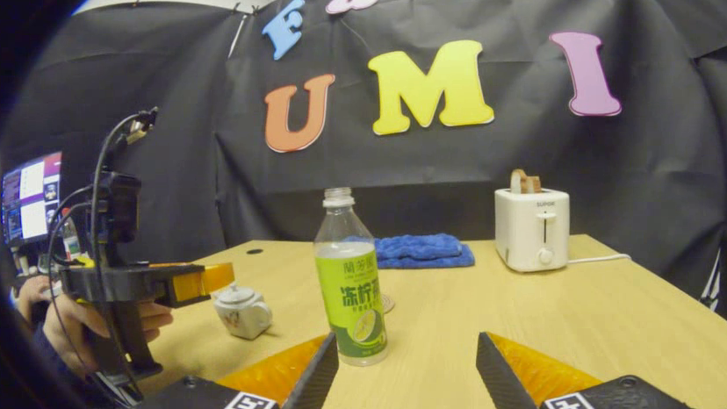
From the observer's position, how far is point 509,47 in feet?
2.061

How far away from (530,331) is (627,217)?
0.554 metres

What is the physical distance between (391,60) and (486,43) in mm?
315

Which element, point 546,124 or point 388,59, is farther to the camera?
point 388,59

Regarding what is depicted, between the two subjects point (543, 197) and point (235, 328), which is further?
point (543, 197)

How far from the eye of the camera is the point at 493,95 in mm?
666

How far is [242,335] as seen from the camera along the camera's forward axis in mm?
336

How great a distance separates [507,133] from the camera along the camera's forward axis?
65.4 centimetres

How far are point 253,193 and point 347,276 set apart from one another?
961mm

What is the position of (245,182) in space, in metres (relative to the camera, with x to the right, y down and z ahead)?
(-0.508, -0.110, 1.122)

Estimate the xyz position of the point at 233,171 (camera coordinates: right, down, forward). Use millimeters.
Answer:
(-584, -168, 1155)

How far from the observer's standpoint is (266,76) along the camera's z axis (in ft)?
3.550

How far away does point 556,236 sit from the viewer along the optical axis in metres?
0.419

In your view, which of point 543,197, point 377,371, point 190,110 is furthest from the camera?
point 190,110

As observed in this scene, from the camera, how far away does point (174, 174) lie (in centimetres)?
101.2

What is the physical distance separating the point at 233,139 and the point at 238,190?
0.252 meters

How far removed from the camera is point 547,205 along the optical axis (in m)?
0.420

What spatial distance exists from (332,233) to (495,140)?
0.598 meters

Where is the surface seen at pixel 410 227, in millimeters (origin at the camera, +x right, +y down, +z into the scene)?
(136, 77, 807)

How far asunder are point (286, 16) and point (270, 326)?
4.746 ft

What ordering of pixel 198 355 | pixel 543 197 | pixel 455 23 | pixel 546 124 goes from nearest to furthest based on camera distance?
1. pixel 198 355
2. pixel 543 197
3. pixel 546 124
4. pixel 455 23

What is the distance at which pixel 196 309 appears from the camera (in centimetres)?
44.1

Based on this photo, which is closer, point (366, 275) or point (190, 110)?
point (366, 275)
